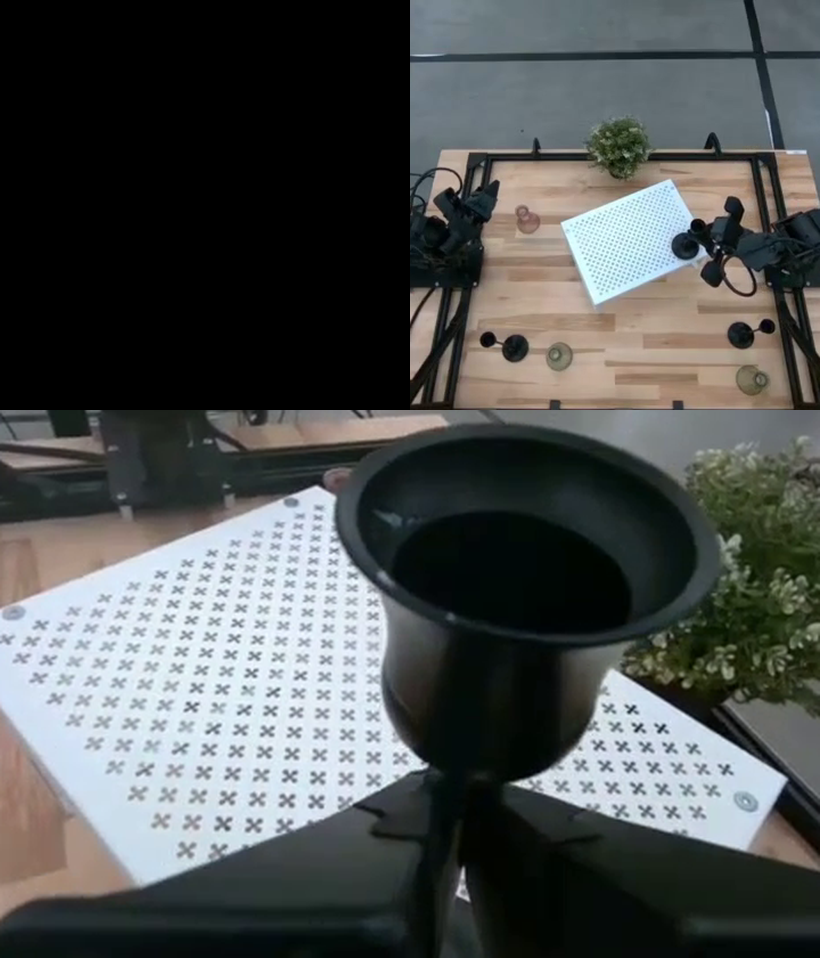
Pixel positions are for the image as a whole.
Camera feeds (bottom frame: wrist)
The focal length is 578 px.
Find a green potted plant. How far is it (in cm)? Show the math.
Position in the image: (812, 548)
Endpoints: (739, 701), (815, 465)
Apparent span = sqrt((815 - 739)^2 + (701 - 465)^2) = 248 px
Actual span ≈ 14.8 cm
Depth = focal length * actual span / apparent span = 578 * 14.8 / 248 = 34.5 cm
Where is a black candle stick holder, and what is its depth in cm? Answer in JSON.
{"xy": [523, 575], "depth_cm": 8.8}
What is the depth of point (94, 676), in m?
0.254
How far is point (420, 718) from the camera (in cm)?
7.7
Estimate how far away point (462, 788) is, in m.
0.084
